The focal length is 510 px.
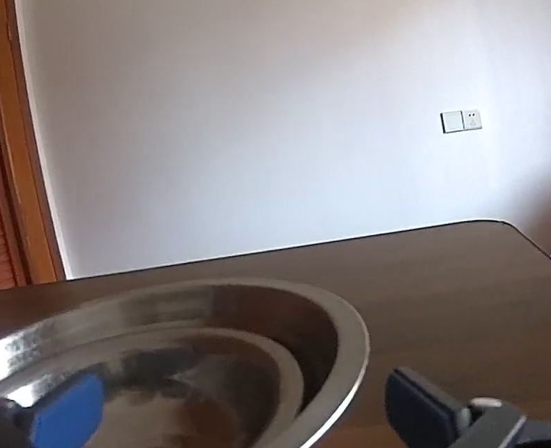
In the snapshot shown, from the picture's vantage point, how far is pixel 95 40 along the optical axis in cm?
222.3

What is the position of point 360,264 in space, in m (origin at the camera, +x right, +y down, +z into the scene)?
(0.067, 0.032, 0.405)

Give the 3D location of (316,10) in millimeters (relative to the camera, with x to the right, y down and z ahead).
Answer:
(175, -879, 2008)

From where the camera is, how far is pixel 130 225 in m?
2.343

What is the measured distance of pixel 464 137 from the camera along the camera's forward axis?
6.473 feet

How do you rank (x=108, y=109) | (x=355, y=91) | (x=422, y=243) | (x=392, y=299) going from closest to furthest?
(x=392, y=299) < (x=422, y=243) < (x=355, y=91) < (x=108, y=109)

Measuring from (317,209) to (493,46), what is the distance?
3.311 ft

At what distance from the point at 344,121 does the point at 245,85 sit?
438mm

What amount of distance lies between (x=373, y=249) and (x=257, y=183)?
5.783 feet

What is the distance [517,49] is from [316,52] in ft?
2.724

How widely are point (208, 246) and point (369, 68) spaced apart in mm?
1031

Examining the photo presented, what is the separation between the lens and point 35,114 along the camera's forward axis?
2.349 meters

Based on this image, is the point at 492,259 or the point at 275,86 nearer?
the point at 492,259

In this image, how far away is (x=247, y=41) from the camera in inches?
82.22

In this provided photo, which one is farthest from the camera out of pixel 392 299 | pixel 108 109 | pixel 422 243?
pixel 108 109

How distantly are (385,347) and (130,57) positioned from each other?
2.225 metres

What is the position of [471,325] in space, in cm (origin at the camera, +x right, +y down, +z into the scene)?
(10.4, 5.2, 25.7)

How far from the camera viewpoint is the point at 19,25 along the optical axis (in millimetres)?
2289

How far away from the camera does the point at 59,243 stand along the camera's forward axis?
241.3cm

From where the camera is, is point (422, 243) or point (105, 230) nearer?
point (422, 243)

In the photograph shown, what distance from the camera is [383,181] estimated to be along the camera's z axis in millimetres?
2075

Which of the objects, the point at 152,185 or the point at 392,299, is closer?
the point at 392,299

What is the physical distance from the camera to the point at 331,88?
6.740 feet
